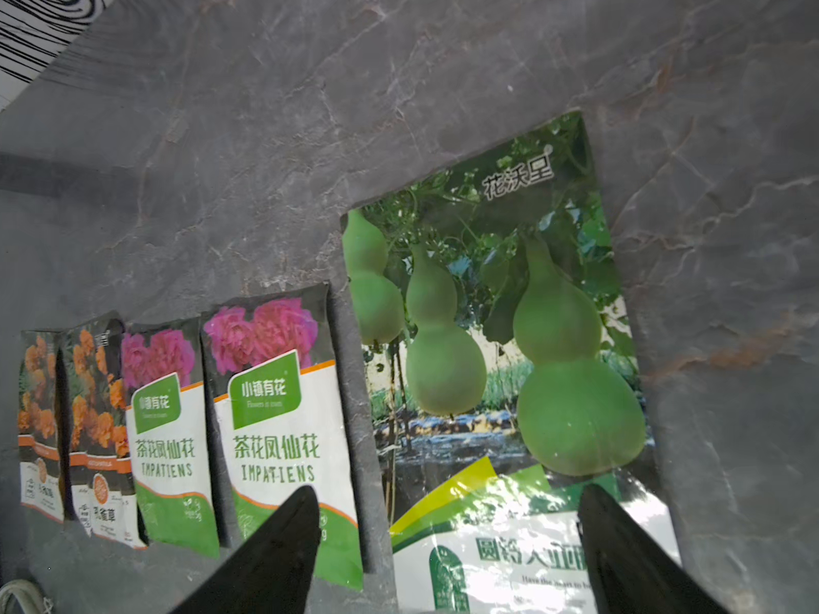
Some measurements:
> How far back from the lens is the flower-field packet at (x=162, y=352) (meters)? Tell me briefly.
It's about 0.243 m away.
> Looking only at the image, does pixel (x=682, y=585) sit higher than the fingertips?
No.
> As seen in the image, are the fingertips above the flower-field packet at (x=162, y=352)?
No.
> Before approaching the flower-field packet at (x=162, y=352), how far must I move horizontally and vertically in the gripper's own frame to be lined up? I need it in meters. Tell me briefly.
It's 0.206 m left and 0.048 m down.
